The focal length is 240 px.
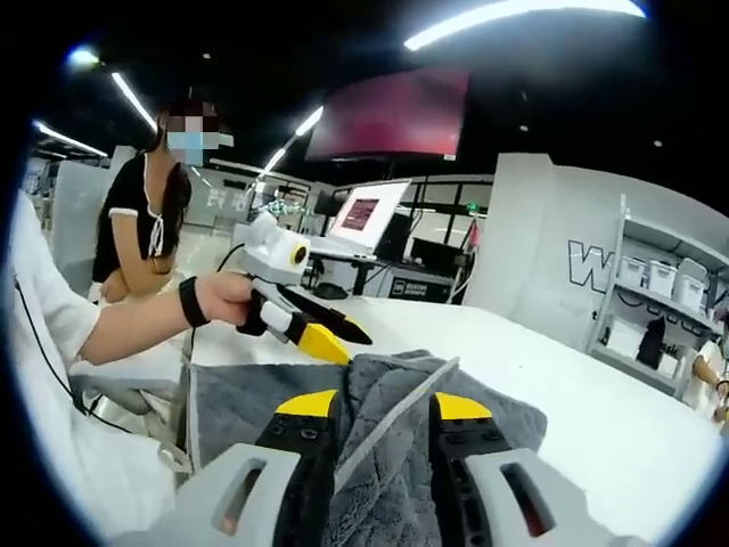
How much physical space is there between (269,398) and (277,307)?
94mm

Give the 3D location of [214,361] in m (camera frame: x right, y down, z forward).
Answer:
(-0.190, 0.092, 0.228)

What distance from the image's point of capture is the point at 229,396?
7.04 inches

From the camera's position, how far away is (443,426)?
7.5 centimetres

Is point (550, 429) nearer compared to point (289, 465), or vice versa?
point (289, 465)

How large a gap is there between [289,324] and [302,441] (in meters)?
0.178

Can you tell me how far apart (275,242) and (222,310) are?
0.356ft

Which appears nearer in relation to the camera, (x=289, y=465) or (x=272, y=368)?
(x=289, y=465)

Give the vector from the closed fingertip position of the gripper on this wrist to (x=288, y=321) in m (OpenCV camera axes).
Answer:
(-0.099, -0.017, 0.103)

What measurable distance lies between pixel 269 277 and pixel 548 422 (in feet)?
1.420

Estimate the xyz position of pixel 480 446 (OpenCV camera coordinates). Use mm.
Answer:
(34, 53, 60)

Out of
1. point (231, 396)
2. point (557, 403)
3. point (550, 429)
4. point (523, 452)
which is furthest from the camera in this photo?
point (557, 403)

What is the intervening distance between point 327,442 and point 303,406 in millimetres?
27

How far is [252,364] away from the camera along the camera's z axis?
25.5 centimetres

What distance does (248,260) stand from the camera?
0.830 feet

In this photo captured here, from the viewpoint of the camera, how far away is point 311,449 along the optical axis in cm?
6.2

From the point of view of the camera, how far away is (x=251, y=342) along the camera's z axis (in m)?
0.307

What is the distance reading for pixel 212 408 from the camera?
15.5cm

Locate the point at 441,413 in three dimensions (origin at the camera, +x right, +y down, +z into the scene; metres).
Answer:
(0.026, 0.051, 0.084)

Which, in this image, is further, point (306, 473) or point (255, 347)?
point (255, 347)

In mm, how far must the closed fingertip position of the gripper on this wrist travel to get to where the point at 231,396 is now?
164

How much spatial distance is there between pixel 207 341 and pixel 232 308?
7.2cm

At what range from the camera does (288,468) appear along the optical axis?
5.0 cm

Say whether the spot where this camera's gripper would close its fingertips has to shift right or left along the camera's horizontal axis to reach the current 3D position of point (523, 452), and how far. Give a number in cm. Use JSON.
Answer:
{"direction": "right", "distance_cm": 3.5}

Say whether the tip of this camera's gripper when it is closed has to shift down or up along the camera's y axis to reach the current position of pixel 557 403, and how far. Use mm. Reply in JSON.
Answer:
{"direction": "down", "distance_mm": 161}

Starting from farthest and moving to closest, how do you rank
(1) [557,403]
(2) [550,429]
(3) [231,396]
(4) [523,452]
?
(1) [557,403] → (2) [550,429] → (3) [231,396] → (4) [523,452]

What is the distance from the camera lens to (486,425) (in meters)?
0.071
